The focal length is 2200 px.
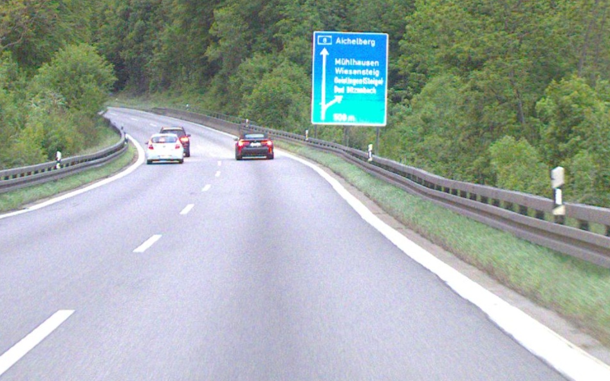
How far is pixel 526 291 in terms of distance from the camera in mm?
23027

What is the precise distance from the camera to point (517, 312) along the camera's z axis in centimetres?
1994

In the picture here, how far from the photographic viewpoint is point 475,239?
32045 mm

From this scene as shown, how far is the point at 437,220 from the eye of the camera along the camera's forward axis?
39429 millimetres

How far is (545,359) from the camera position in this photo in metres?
15.8

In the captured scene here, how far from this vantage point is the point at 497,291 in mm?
22791

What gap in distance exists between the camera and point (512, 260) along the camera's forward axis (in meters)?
26.1

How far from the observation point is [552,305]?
21.0 metres

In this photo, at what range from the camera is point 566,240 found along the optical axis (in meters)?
25.7
